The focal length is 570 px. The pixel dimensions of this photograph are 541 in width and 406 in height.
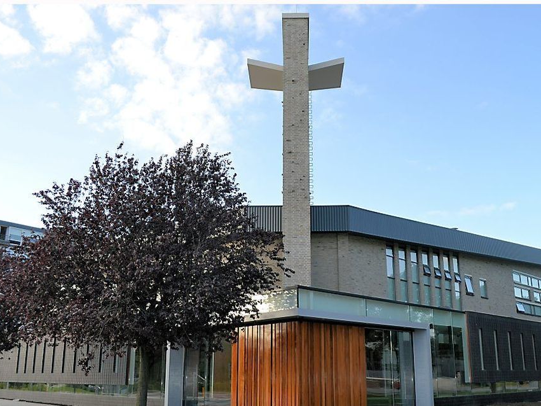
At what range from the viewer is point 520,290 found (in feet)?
105

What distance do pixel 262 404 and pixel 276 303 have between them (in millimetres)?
2913

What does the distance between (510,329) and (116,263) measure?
60.3 feet

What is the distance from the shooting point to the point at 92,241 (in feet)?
50.7

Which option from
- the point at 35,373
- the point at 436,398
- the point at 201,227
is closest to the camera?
the point at 201,227

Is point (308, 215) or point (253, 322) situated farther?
point (308, 215)

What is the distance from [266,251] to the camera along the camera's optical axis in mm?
17111

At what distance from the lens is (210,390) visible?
1843 centimetres

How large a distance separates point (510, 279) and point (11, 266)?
25263mm

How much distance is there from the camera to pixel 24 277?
15470mm

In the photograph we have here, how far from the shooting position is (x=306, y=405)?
15.5 metres

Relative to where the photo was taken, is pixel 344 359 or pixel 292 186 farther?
pixel 292 186

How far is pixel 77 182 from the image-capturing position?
16.4 metres

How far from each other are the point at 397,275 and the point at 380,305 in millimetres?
7265

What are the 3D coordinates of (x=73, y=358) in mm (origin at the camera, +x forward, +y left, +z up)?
(26557, 9137, -7207)

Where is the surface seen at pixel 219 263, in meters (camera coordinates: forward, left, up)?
(15.52, 1.38, -1.65)

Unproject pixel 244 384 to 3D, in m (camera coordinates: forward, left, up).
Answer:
(17.24, 0.79, -5.48)

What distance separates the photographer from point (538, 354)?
2724 centimetres

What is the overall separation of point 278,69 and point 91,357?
1379cm

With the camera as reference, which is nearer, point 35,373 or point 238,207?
point 238,207

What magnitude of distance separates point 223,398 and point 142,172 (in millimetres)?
7512

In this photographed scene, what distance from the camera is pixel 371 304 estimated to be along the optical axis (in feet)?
60.3

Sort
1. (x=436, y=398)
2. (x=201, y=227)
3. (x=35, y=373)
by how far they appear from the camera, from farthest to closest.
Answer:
(x=35, y=373) > (x=436, y=398) > (x=201, y=227)
